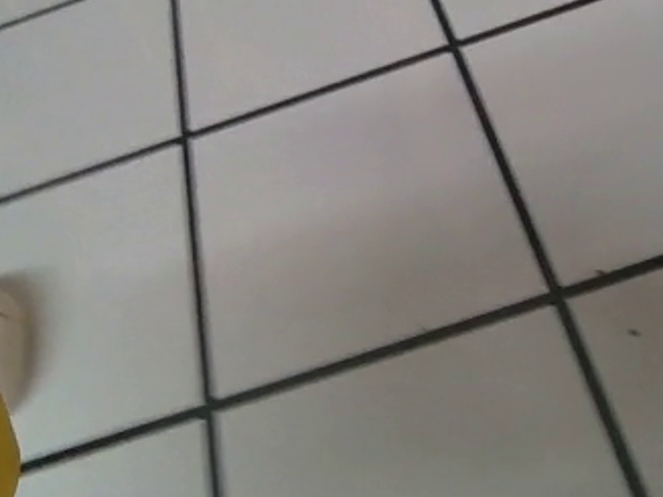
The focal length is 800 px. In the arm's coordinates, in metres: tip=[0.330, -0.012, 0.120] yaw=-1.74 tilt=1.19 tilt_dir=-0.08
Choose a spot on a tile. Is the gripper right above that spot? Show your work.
Tile: pixel (357, 226)
Spot straight below the gripper: below the picture
Gap right in the picture ≈ -0.035 m
Gap up in the picture ≈ 0.105 m
Picture right, in the arm's axes = (cos(yaw), sin(yaw)) = (cos(-1.74), sin(-1.74)) = (-0.168, -0.986)
Picture up, in the arm's axes = (-sin(yaw), cos(yaw)) = (0.986, -0.168)
Move = gap right · picture right + gap up · picture up = -0.035 · (-0.168, -0.986) + 0.105 · (0.986, -0.168) = (0.109, 0.017) m
New position = tip + move = (0.330, -0.012) + (0.109, 0.017) = (0.439, 0.005) m
Length of the move = √(0.109² + 0.017²) = 0.110 m
Lined up (within 0.02 m)? 0.110 ≥ 0.02, so no
